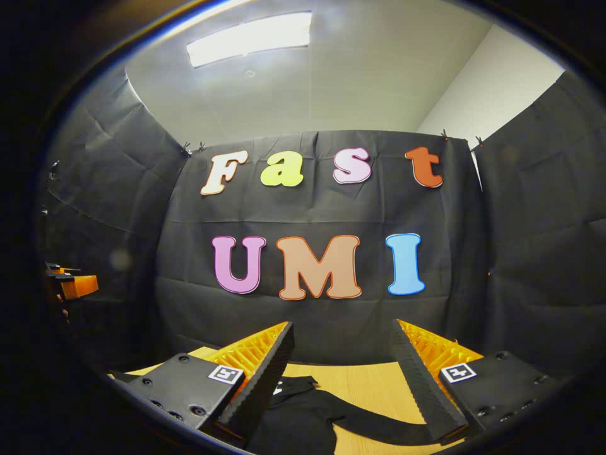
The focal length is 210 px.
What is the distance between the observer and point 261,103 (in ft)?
6.31

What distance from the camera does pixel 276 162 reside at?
1.10 meters

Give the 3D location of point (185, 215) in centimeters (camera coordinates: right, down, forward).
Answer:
(-69.6, -9.5, 107.9)

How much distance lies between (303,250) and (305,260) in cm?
4.7

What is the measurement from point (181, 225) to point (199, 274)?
0.35 m

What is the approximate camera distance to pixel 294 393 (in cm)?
45.2

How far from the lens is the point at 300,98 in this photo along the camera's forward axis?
1.89 meters

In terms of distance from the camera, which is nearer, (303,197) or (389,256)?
(389,256)

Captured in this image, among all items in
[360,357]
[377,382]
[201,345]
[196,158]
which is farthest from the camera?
[196,158]

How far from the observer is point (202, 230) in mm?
1029

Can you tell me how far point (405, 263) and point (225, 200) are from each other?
0.95 meters

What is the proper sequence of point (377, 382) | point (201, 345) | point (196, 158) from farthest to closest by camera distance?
point (196, 158) > point (201, 345) > point (377, 382)

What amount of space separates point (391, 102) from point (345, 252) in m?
2.15

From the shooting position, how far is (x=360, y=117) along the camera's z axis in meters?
2.16

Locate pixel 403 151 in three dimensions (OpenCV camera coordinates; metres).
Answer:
(0.520, -0.486, 0.966)

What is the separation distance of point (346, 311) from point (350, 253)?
0.28 meters

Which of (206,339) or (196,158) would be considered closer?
(206,339)

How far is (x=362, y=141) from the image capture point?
1049 mm

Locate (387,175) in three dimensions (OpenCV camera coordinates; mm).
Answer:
(403, -300, 931)

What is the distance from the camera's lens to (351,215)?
2.947ft

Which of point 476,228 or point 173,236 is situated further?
point 173,236

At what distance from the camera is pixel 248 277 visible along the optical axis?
89.7cm

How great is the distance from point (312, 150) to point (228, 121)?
173.7cm
